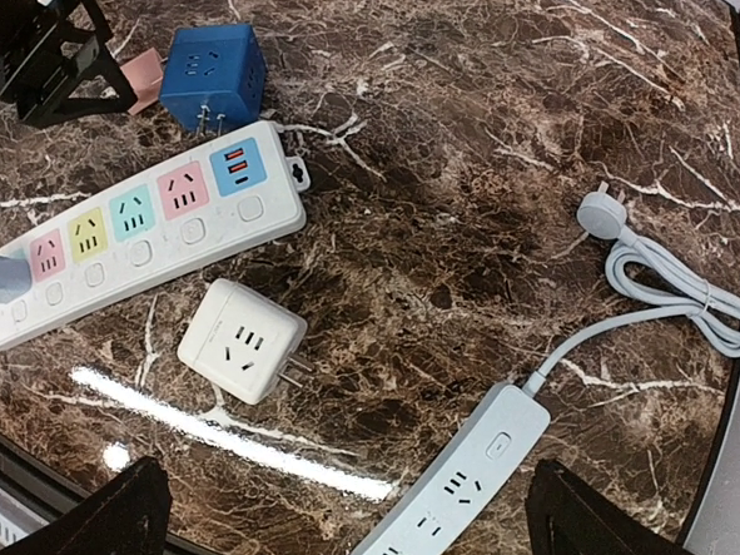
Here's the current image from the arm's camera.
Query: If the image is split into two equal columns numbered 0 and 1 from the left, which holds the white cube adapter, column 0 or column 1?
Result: Column 0
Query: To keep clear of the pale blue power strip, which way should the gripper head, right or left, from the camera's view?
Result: Left
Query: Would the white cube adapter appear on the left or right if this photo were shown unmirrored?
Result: Left
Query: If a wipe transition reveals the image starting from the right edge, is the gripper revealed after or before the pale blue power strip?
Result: After
